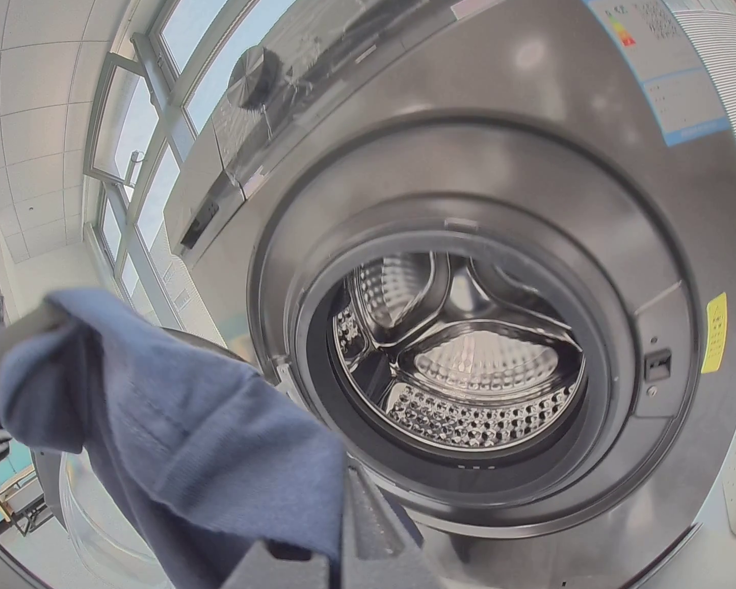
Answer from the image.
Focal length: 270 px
viewer distance to pixel <115, 236>: 2329 mm
camera-to-pixel <548, 328> distance: 425 mm
pixel <532, 460> distance from viewpoint: 240 mm
pixel <245, 203> depth estimate: 245 mm
pixel <336, 400> or pixel <522, 107> farther away: Pixel <336, 400>
pixel <448, 322> z distance from camera: 514 mm
d(pixel <522, 107>, pixel <532, 460>): 321 mm
